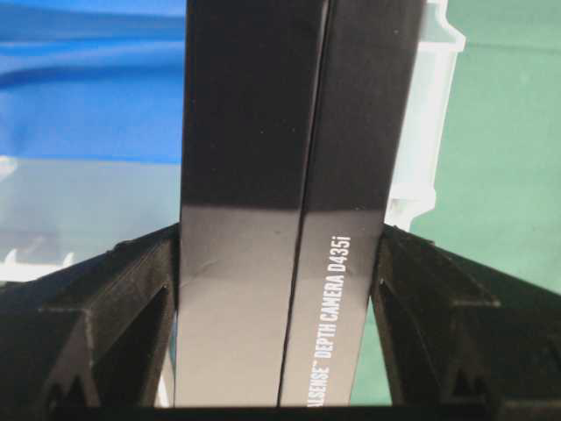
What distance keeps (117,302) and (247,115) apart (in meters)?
0.052

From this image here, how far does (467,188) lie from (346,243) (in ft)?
1.127

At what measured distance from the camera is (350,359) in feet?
0.514

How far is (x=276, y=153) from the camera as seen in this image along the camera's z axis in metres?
0.133

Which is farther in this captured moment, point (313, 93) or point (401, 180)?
point (401, 180)

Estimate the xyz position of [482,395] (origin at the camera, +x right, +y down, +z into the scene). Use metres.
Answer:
(0.030, 0.026, 0.084)

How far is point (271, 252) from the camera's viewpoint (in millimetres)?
144

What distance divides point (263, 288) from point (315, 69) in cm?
5.7

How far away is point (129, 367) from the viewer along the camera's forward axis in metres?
0.121

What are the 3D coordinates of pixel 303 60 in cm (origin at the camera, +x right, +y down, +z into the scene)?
(0.6, -3.4, 12.4)

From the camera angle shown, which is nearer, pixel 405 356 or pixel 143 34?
pixel 405 356

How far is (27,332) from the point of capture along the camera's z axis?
3.28 inches

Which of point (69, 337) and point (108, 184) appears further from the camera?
point (108, 184)

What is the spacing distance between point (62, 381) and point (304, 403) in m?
0.095

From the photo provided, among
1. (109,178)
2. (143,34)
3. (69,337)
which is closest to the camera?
(69,337)

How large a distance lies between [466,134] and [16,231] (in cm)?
36.5

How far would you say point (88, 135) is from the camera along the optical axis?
0.405m

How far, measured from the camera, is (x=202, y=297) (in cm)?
14.9

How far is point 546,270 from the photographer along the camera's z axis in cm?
48.6

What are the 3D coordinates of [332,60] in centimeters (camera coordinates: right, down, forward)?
(1.2, -3.4, 12.4)

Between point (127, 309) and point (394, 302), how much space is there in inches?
2.37

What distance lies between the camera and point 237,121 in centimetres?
13.0

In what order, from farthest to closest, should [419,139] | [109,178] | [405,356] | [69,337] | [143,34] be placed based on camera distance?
[109,178]
[143,34]
[419,139]
[405,356]
[69,337]
